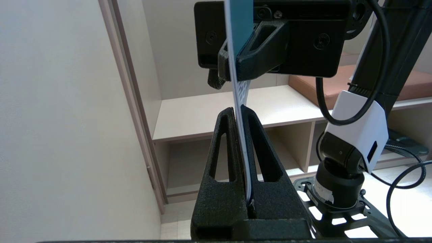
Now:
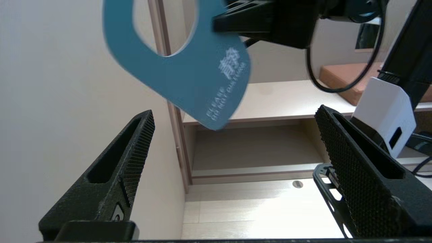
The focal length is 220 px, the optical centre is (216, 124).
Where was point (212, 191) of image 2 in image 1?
[189, 209]
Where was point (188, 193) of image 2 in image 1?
[164, 214]
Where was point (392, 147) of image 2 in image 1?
[369, 161]
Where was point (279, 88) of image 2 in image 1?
[250, 96]
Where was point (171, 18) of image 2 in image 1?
[132, 30]
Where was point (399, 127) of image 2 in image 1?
[375, 141]
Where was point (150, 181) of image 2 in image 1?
[116, 214]
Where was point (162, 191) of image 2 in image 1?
[132, 221]
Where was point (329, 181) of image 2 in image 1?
[308, 199]
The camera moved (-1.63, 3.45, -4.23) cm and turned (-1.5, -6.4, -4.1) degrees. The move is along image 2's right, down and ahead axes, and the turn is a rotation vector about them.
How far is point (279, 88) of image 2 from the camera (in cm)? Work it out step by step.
Same point in image 1: (250, 96)
Lens distortion: small
Without the rotation = (250, 96) rotated by (1.5, 6.4, 4.1) degrees = (278, 93)
Shift in y = 93 - 88 = 5 px, too small to triangulate
Estimated depth ~ 134.7 cm
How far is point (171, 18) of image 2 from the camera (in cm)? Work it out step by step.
Same point in image 1: (132, 30)
Lens distortion: small
Without the rotation = (132, 30) rotated by (1.5, 6.4, 4.1) degrees = (165, 22)
Shift in x = 165 - 171 = -6 px, too small to triangulate
Estimated depth ~ 89.8 cm
